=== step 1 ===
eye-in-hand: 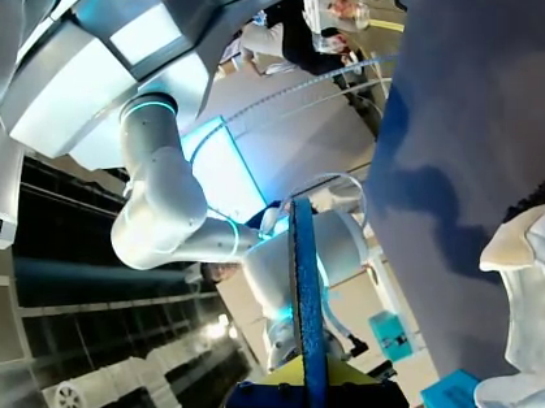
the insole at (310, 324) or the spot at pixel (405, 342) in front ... insole at (310, 324)
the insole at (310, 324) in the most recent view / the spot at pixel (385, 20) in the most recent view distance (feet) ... 6.3
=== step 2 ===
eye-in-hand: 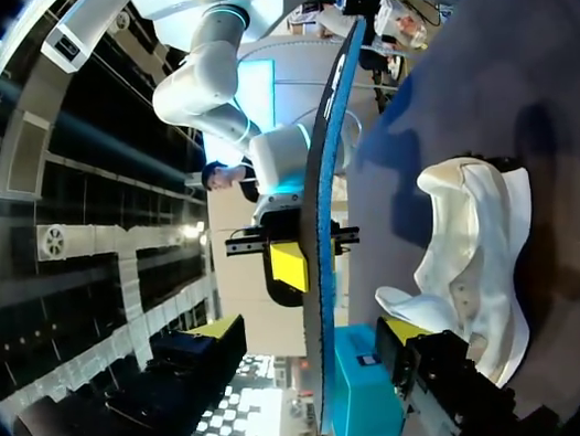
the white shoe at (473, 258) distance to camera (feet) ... 0.5
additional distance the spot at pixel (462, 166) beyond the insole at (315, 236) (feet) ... 0.2
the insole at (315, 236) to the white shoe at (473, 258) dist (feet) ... 0.5
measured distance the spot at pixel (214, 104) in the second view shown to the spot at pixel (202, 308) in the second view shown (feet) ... 24.9
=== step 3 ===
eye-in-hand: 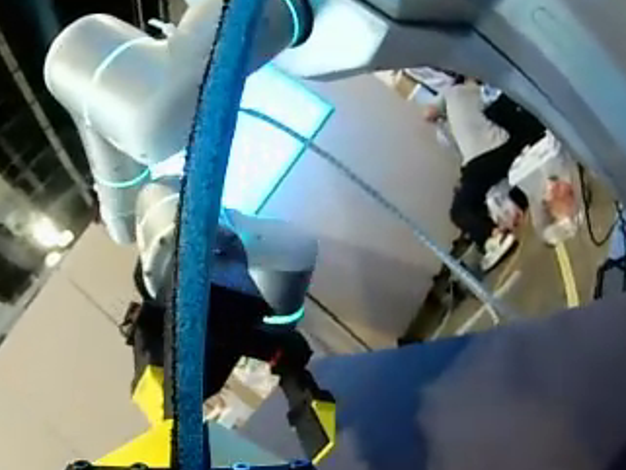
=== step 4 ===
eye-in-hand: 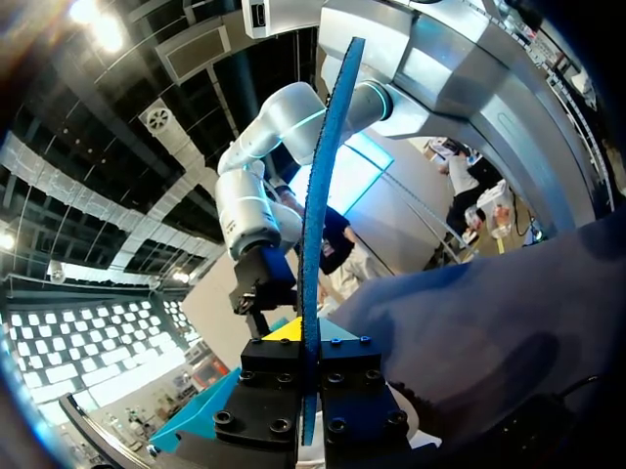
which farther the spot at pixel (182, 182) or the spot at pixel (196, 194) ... spot at pixel (196, 194)
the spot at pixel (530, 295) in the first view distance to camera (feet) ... 0.5
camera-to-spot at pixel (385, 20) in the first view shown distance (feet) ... 4.5
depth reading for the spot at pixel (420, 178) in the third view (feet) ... 8.6
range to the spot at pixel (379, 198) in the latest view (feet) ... 7.4
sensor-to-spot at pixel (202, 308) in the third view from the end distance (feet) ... 22.2
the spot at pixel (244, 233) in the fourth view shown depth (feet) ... 1.0
